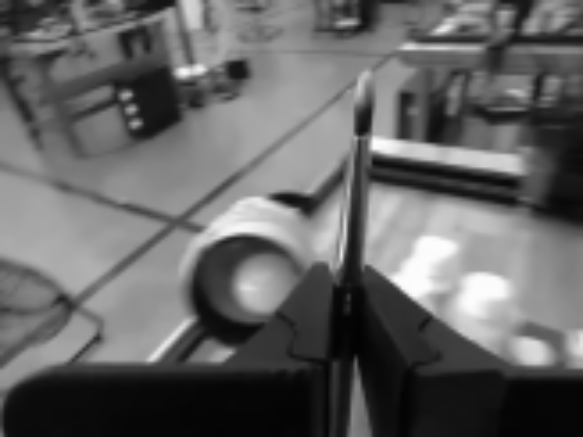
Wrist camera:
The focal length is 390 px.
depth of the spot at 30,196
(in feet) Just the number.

9.2

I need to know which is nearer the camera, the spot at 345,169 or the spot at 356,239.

spot at 356,239

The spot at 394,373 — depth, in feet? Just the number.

0.2

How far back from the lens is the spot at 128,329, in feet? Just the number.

5.5

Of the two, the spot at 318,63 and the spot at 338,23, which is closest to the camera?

spot at 318,63

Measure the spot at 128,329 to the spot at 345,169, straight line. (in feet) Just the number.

4.4

